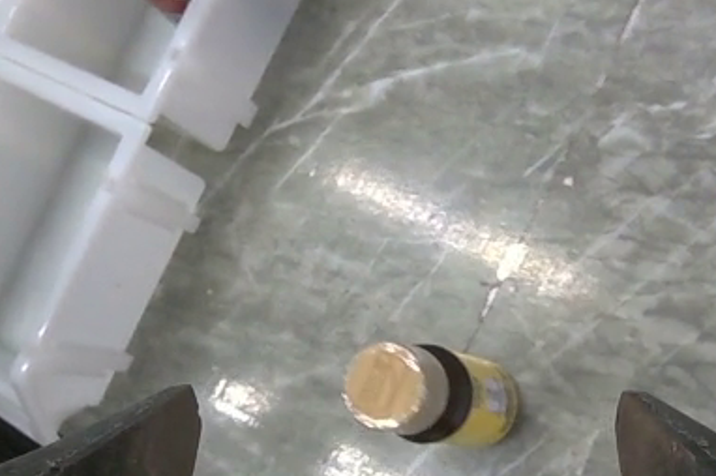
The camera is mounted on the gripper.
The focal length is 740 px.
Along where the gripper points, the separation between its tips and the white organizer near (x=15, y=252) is 23.9 centimetres.
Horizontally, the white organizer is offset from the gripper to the left.
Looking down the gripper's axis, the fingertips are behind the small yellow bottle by 4.5 centimetres.
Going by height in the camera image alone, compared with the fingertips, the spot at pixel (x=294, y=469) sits lower.
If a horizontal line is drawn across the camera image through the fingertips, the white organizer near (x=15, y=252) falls above it.
